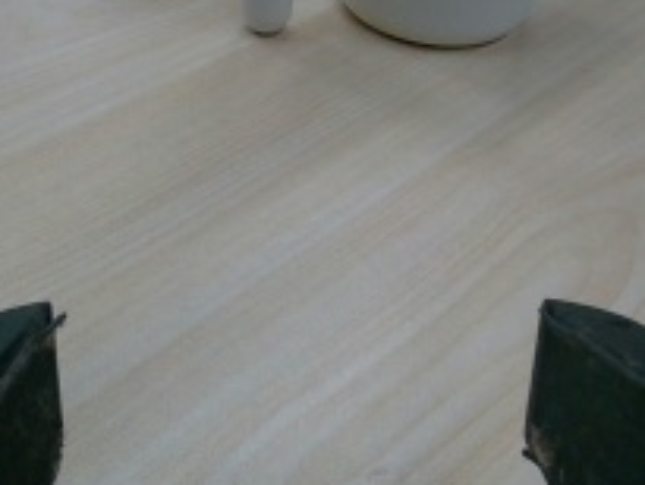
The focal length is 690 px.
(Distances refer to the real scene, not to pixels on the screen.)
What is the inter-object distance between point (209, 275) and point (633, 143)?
0.142 m

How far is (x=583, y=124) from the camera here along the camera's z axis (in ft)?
0.750

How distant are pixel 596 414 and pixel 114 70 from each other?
0.609ft

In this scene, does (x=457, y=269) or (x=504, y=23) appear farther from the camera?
(x=504, y=23)

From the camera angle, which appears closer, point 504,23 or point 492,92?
point 492,92

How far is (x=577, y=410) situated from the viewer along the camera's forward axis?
0.297 feet

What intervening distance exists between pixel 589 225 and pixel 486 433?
0.077m

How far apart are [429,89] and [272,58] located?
2.11 inches

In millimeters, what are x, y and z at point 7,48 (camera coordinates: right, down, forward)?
(-106, -65, 223)

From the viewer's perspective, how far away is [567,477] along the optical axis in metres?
0.092

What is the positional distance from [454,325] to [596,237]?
54 millimetres

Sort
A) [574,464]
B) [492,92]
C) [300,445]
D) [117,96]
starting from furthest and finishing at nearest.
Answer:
[492,92]
[117,96]
[300,445]
[574,464]

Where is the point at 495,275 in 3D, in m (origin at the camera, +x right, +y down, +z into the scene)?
(0.043, 0.009, 0.177)

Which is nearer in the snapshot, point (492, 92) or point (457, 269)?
point (457, 269)

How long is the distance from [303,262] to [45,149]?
0.083m

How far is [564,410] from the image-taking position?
0.093m

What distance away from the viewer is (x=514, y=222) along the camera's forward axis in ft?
0.629

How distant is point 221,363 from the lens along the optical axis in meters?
0.147

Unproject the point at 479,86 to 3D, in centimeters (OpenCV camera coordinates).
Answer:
(5.1, -5.1, 23.8)

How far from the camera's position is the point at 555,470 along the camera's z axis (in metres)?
0.095

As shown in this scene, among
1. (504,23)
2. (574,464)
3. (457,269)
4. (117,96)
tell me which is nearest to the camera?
(574,464)

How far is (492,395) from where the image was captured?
0.151 m

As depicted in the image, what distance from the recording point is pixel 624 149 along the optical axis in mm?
222
